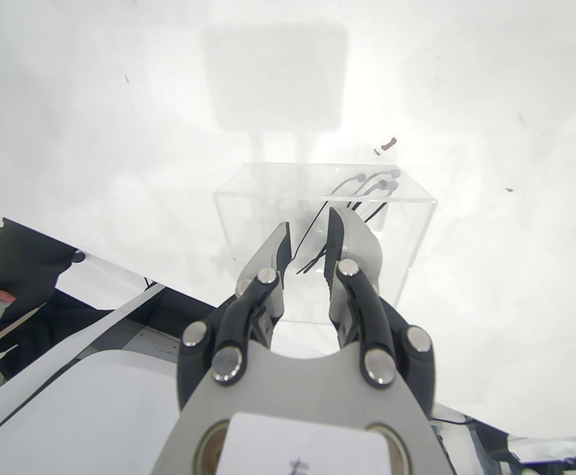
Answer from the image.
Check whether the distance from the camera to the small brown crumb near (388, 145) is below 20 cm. yep
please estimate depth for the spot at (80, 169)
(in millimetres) 134 mm, roughly.
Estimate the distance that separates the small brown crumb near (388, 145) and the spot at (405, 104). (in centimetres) Looks like 1.9 cm.
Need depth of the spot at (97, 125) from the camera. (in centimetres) Estimated at 11.7 cm.
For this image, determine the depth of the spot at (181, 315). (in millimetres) Roughly 492 mm from the viewpoint.
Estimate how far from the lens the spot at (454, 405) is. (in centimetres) The spot at (454, 405) sits about 27.5 cm away.
